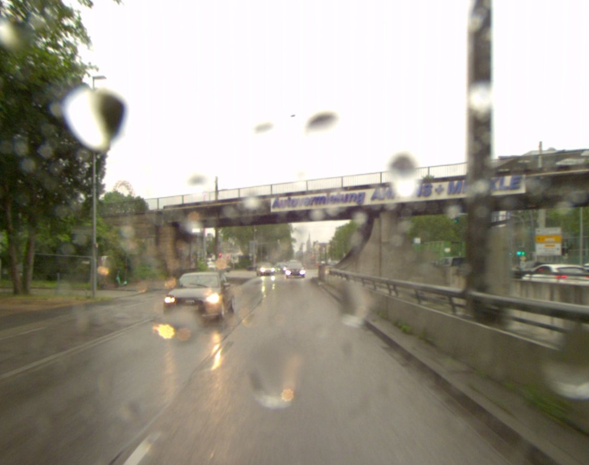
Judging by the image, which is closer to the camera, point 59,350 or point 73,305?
point 59,350

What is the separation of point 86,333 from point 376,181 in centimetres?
2461

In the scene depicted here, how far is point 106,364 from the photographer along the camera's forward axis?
9.08 m

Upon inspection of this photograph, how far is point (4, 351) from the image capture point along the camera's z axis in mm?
10259

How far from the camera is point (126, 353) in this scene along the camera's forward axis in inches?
397

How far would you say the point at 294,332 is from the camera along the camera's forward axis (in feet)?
41.5

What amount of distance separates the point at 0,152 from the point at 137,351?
40.8 ft

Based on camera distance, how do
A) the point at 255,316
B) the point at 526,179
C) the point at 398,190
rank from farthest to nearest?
the point at 398,190 → the point at 526,179 → the point at 255,316

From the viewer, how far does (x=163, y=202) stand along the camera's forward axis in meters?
46.0

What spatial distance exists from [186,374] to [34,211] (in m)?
16.7

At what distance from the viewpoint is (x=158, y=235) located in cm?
4676

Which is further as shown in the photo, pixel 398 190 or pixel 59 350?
pixel 398 190

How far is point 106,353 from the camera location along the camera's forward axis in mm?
10377

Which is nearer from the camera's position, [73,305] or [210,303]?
[210,303]

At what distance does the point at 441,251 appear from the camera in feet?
197

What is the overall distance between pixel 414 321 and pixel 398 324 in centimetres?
158

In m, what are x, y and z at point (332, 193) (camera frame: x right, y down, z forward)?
(2.56, -2.61, 35.76)

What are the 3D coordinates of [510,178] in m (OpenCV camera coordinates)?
(11.93, -2.90, 29.14)

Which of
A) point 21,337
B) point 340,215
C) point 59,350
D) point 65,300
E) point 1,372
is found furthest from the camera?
point 340,215

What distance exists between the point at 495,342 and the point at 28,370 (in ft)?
24.3

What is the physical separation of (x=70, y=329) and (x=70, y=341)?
230 cm

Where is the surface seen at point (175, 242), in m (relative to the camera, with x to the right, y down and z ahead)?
(-10.71, 1.04, 45.94)

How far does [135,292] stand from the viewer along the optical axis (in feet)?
98.3
